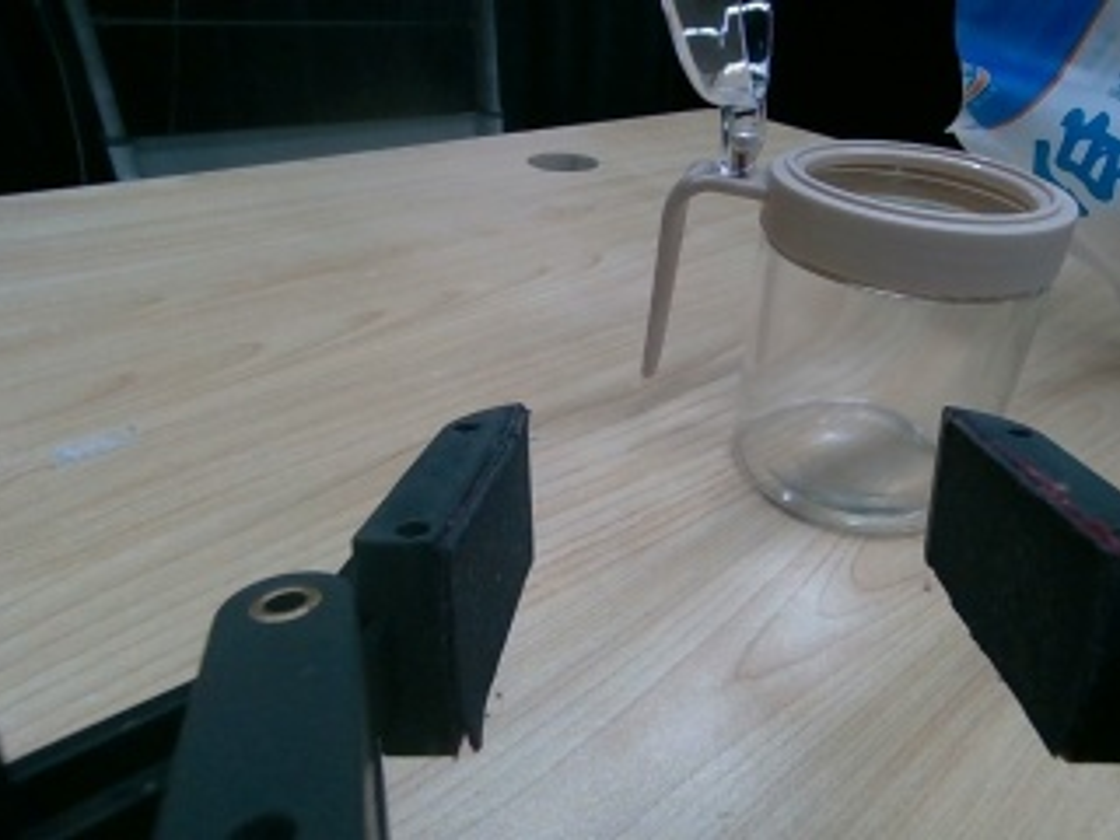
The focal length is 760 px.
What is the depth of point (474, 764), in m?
0.153
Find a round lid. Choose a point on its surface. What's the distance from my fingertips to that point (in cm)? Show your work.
Where the fingertips would meet: pixel (723, 471), depth ≈ 11.4 cm
Round lid: pixel (911, 218), depth ≈ 17.2 cm
Ahead = object depth - fingertip depth = 17.2 - 11.4 = 5.8 cm
Right of the fingertips ≈ 4.8 cm
Down from the fingertips ≈ -5.3 cm
Total distance = sqrt(ahead^2 + right^2 + down^2) = sqrt(5.8^2 + 4.8^2 + (-5.3)^2) = 9.2 cm
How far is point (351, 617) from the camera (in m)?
0.064
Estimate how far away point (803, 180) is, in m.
0.189
